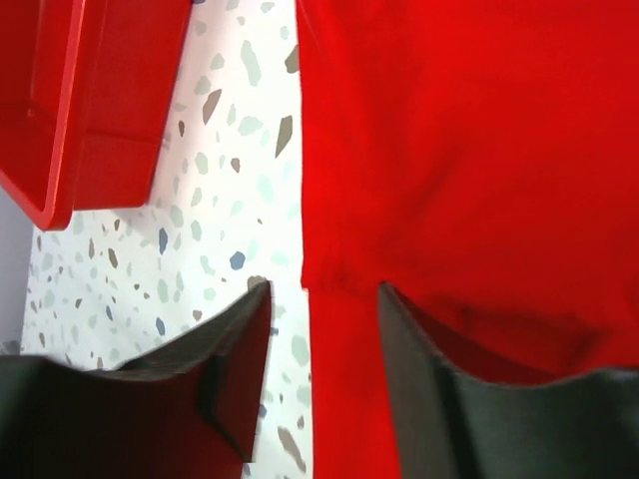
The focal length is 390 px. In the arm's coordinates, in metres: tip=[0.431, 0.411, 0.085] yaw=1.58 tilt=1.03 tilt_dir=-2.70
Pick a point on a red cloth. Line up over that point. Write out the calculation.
Red cloth: at (469, 150)
Going straight down, the gripper lands at: (394, 282)
Error right in the image ≈ 0.040 m
Error up in the image ≈ 0.061 m
Image right, in the arm's axes = (cos(yaw), sin(yaw)) = (cos(1.58), sin(1.58)) = (-0.009, 1.000)
Image up, in the arm's axes = (-sin(yaw), cos(yaw)) = (-1.000, -0.009)
Move = error right * image right + error up * image up = 0.040 * (-0.009, 1.000) + 0.061 * (-1.000, -0.009) = (-0.061, 0.039) m
Goal = tip + move = (0.431, 0.411) + (-0.061, 0.039) = (0.370, 0.450) m
Length of the move = sqrt((-0.061)^2 + 0.039^2) = 0.072 m
Lined up already (within 0.02 m)? 0.072 >= 0.02, so no
